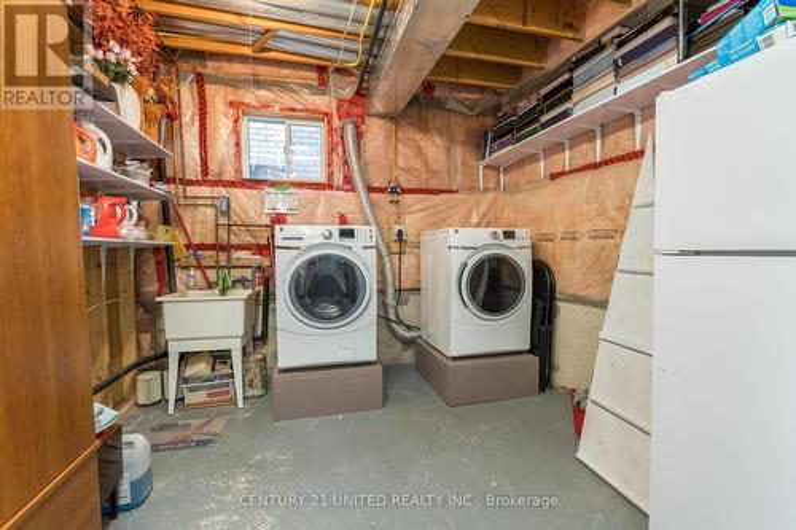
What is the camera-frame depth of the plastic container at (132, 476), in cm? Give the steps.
Edges: (135, 432), (134, 508)
Physical size parallel to the image plane: about 33.0 cm
Size in the image = sqrt((135 - 134)^2 + (508 - 432)^2) = 76 px
Focal length: about 350 px
Distance from the camera = focal length * physical size / size in the image = 350 * 33.0 / 76 = 152.0 cm
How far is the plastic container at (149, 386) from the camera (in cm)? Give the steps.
Edges: (149, 370), (149, 405)
Physical size parallel to the image plane: about 25.3 cm
Size in the image = 405 - 370 = 35 px
Distance from the camera = focal length * physical size / size in the image = 350 * 25.3 / 35 = 253.0 cm
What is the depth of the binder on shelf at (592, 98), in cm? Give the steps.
Edges: (572, 110), (617, 86)
Physical size parallel to the image plane: about 32.3 cm
Size in the image = sqrt((617 - 572)^2 + (110 - 86)^2) = 51 px
Distance from the camera = focal length * physical size / size in the image = 350 * 32.3 / 51 = 221.7 cm
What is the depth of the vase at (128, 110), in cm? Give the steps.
Edges: (125, 84), (135, 129)
Physical size parallel to the image plane: about 27.2 cm
Size in the image = sqrt((135 - 125)^2 + (129 - 84)^2) = 46 px
Distance from the camera = focal length * physical size / size in the image = 350 * 27.2 / 46 = 207.0 cm
